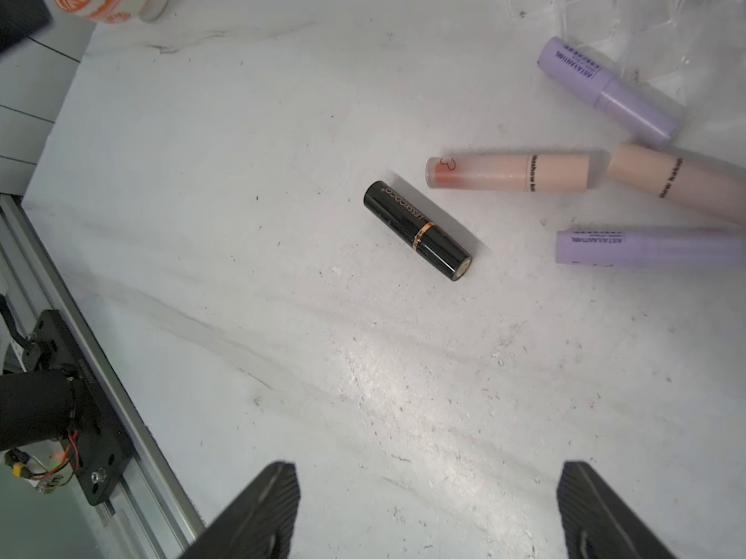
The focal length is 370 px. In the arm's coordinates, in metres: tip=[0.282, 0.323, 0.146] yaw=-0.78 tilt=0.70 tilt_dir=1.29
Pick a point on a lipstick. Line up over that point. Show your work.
Lipstick: at (433, 244)
Where the gripper would land: (511, 396)
Offset right in the image ≈ -0.040 m
Offset up in the image ≈ 0.082 m
Image right, in the arm's axes = (cos(yaw), sin(yaw)) = (cos(-0.78), sin(-0.78)) = (0.711, -0.703)
Image up, in the arm's axes = (-sin(yaw), cos(yaw)) = (0.703, 0.711)
Move = offset right · image right + offset up · image up = -0.040 · (0.711, -0.703) + 0.082 · (0.703, 0.711) = (0.029, 0.086) m
New position = tip + move = (0.282, 0.323) + (0.029, 0.086) = (0.311, 0.409) m
Distance to move = √(0.029² + 0.086²) = 0.091 m
Lined up to begin with (within 0.02 m)? 0.091 ≥ 0.02, so no
